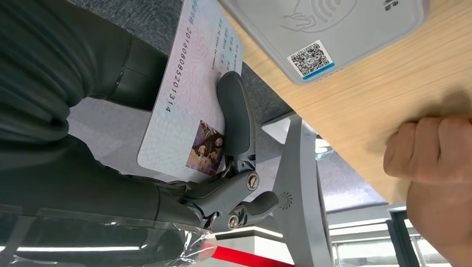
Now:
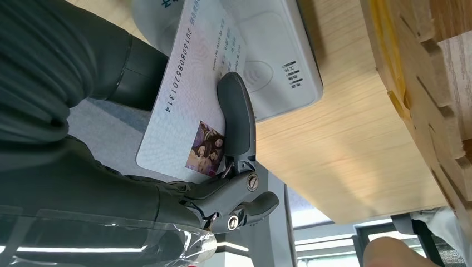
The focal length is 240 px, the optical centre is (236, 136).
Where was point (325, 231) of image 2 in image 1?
[358, 215]
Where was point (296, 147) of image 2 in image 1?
[360, 108]
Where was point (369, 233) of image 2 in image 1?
[404, 217]
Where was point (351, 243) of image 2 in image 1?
[385, 228]
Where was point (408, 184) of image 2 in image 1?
out of view
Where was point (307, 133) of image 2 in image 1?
[376, 90]
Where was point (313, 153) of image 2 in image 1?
[378, 116]
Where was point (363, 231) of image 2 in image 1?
[398, 216]
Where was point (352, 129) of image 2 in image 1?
[434, 81]
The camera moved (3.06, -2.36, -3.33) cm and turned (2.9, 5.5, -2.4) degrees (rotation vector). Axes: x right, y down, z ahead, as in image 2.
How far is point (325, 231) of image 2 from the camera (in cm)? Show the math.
Match in image 1: (358, 215)
Lens distortion: small
Without the rotation = (358, 215) rotated by (-2.9, -5.5, 2.4) degrees = (329, 230)
Disparity in x = 329 - 325 = 4 px, too small to triangulate
Depth by eye ≈ 325.0 cm
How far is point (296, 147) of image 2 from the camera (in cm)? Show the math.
Match in image 1: (360, 108)
Lens distortion: small
Without the rotation = (360, 108) rotated by (-2.9, -5.5, 2.4) degrees = (332, 126)
Disparity in x = 332 - 296 = 36 px
Pixels from centre = 332 - 236 = 96 px
Depth = (focal length · move right - pixels from centre · move ahead) / disparity = (240 · 3.06 - 96 · (-3.33)) / 36 = (734.4 - (-319.68)) / 36 = 1054.08 / 36 = 29.3 cm
